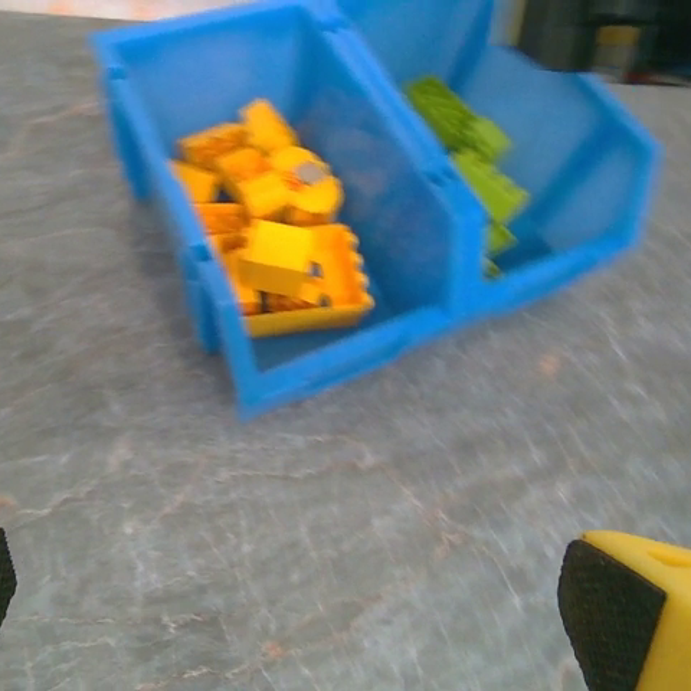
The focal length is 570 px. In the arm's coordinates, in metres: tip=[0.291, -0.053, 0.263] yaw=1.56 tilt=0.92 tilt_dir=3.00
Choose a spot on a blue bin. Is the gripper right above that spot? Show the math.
Blue bin: pixel (330, 61)
Where the gripper would land: (219, 603)
Gap right in the image ≈ 0.055 m
Gap up in the image ≈ 0.320 m
Image right, in the arm's axes = (cos(yaw), sin(yaw)) = (cos(1.56), sin(1.56)) = (0.011, 1.000)
Image up, in the arm's axes = (-sin(yaw), cos(yaw)) = (-1.000, 0.011)
Move = gap right · image right + gap up · image up = 0.055 · (0.011, 1.000) + 0.320 · (-1.000, 0.011) = (-0.319, 0.059) m
New position = tip + move = (0.291, -0.053) + (-0.319, 0.059) = (-0.028, 0.006) m
Distance to move = √((-0.319)² + 0.059²) = 0.324 m
Lined up (within 0.02 m)? 0.324 ≥ 0.02, so no
